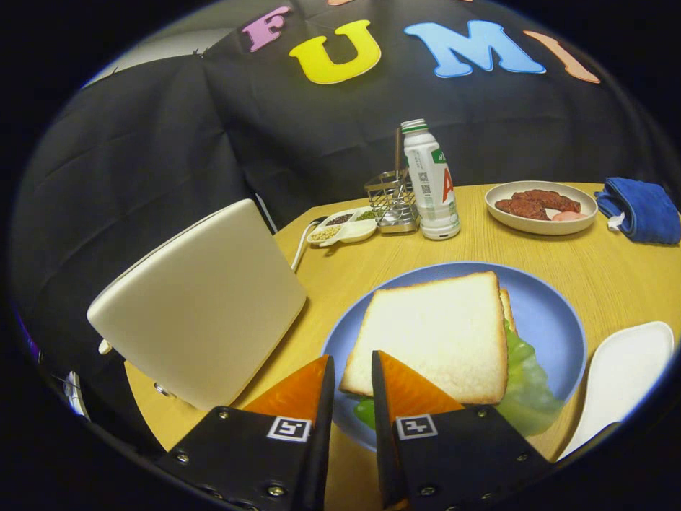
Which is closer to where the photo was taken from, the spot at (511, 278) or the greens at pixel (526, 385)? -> greens at pixel (526, 385)
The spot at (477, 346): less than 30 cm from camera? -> yes
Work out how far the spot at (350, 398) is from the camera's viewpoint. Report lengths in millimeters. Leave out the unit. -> 142
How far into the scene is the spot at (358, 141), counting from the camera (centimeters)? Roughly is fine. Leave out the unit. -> 66
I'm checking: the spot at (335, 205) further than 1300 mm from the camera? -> no
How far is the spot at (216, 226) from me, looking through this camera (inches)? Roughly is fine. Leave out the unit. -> 8
